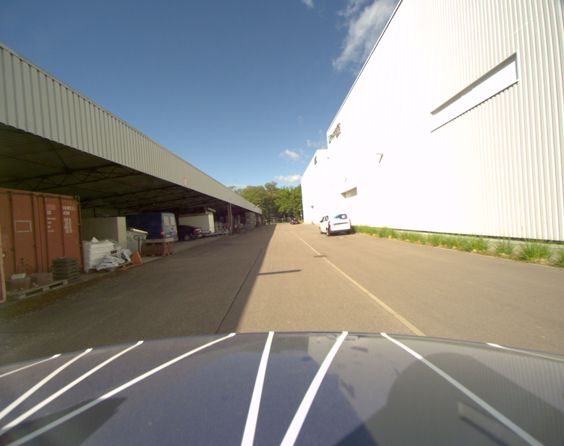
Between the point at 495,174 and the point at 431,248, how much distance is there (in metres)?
3.64

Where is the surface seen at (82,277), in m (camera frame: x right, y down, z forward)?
(-6.65, 1.82, 6.92)

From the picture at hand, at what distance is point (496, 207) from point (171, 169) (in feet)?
49.1

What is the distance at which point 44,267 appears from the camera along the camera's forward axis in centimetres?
581

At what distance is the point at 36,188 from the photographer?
13.7 m

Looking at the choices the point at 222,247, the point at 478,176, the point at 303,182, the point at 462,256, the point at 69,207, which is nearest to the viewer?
the point at 69,207

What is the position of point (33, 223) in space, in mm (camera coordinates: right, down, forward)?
(-6761, 18, 5584)

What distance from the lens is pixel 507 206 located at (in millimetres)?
8498

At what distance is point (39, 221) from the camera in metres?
5.75

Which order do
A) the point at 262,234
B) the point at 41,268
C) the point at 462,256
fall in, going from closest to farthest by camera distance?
the point at 41,268 < the point at 462,256 < the point at 262,234

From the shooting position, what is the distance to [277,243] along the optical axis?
619 inches

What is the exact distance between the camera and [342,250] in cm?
1130

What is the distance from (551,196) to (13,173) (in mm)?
22664

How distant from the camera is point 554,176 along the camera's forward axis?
708 centimetres

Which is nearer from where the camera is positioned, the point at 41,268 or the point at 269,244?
the point at 41,268

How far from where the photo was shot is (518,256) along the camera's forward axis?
228 inches

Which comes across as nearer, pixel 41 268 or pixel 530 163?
pixel 41 268

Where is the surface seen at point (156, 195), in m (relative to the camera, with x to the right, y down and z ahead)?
(-13.63, -2.92, 22.86)

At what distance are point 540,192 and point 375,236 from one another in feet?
24.6

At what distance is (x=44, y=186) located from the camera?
13653 mm

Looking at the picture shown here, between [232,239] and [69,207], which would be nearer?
[69,207]

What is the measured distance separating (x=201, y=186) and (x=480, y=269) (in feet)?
52.5

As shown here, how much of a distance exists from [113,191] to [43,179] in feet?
20.9
